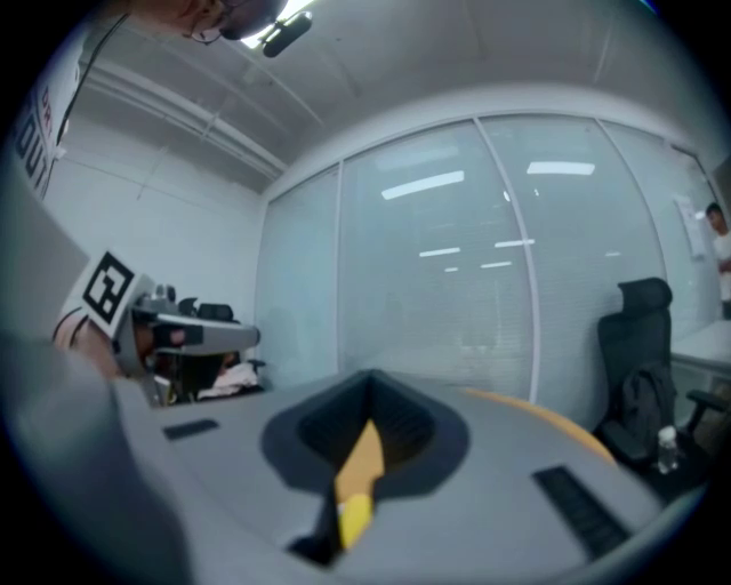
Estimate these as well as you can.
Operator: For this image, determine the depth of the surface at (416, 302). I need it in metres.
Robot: 0.87
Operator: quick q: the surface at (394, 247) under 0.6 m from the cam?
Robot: no
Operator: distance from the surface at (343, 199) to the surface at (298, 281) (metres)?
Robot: 0.73
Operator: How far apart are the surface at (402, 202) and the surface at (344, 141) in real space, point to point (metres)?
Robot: 1.02
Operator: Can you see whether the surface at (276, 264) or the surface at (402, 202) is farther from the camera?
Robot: surface at (276, 264)
